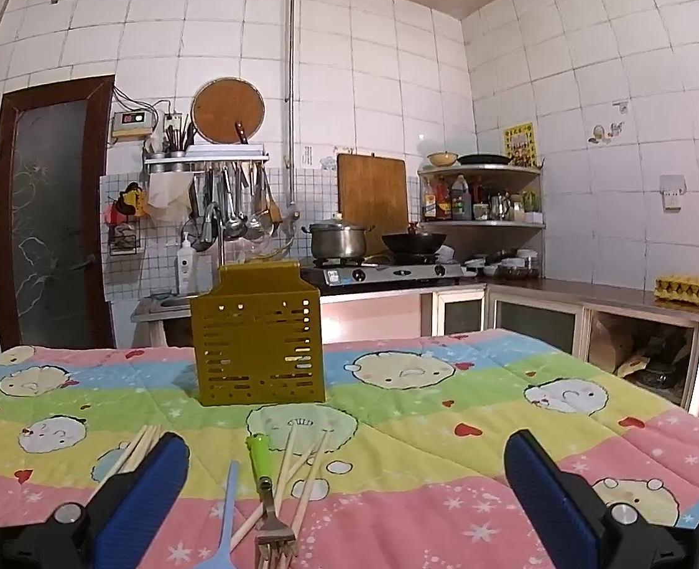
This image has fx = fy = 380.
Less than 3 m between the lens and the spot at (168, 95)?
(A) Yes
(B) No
(A) Yes
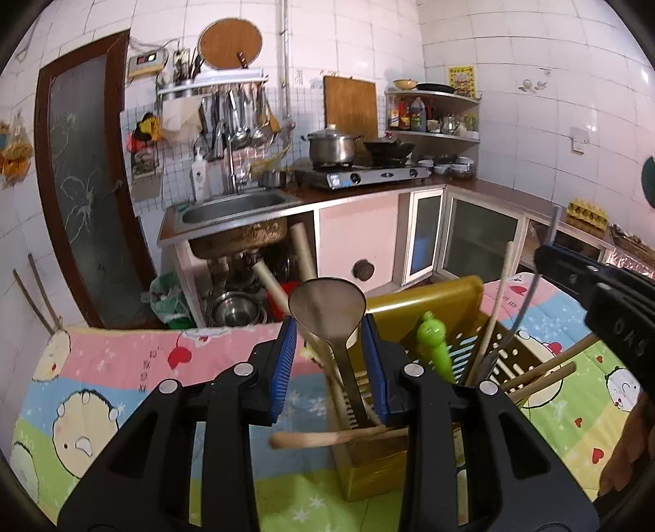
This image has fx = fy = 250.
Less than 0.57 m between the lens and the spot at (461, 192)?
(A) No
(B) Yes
(A) No
